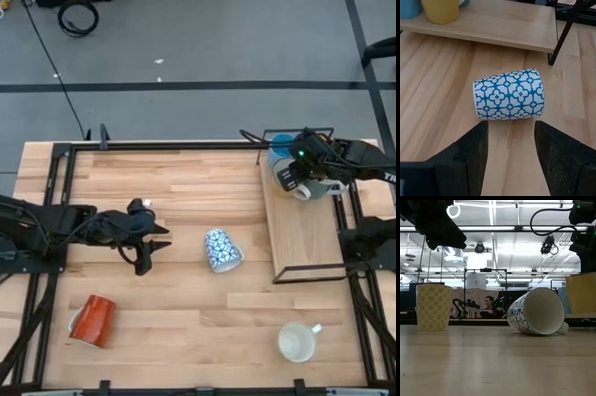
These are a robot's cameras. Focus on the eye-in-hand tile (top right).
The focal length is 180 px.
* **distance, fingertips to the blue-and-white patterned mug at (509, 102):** 16 centimeters
